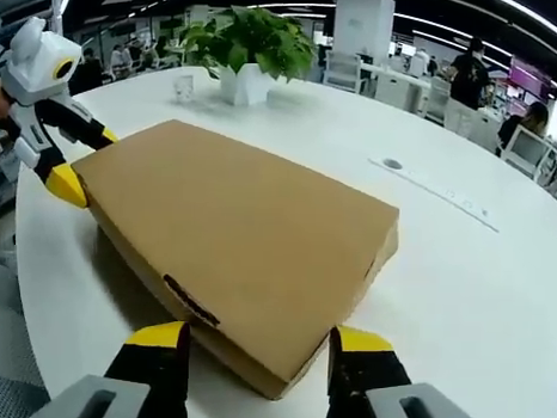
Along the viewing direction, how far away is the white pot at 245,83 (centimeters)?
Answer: About 62.6cm.
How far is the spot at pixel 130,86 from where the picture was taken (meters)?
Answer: About 1.009m.
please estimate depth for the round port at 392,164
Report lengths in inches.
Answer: About 18.2in.
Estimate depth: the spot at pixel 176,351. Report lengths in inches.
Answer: About 3.1in.
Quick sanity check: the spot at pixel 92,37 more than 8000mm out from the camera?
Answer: No.
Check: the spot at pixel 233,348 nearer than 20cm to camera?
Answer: Yes.
